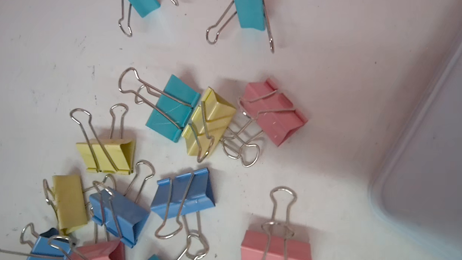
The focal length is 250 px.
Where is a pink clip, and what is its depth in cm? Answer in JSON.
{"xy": [265, 103], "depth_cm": 21.1}
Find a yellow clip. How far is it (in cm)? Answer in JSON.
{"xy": [221, 111], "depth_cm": 21.8}
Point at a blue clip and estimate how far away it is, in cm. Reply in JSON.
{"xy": [186, 195], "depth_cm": 21.5}
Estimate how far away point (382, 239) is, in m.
0.19
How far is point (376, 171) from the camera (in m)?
0.20
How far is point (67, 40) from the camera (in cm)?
31.2
